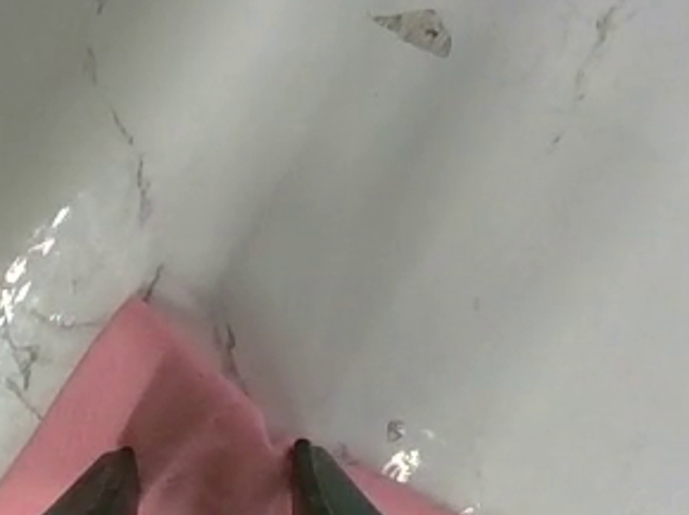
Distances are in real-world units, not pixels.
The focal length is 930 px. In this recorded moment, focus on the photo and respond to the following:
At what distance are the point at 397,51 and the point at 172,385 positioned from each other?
0.062m

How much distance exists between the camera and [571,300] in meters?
0.152

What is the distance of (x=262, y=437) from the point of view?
0.149m

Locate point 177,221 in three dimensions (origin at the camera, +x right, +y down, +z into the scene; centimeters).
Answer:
(-2.6, -0.5, 14.4)

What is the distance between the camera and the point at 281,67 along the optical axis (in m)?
0.142

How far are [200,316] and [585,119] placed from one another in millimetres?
66

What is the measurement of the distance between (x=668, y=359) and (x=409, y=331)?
0.042 m

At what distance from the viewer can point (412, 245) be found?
0.148 m

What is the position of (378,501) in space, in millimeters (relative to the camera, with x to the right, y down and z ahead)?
(6, 41, 154)

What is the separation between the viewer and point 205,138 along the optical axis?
0.468ft

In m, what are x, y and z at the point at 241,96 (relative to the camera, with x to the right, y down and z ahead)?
(-0.016, -0.024, 0.142)

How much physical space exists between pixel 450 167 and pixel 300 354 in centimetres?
3.7

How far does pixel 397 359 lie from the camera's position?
5.94 inches

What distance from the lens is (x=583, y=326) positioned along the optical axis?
153mm

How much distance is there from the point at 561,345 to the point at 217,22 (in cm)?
7.3

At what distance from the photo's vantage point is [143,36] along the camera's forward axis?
140 millimetres

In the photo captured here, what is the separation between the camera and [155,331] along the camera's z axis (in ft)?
0.479
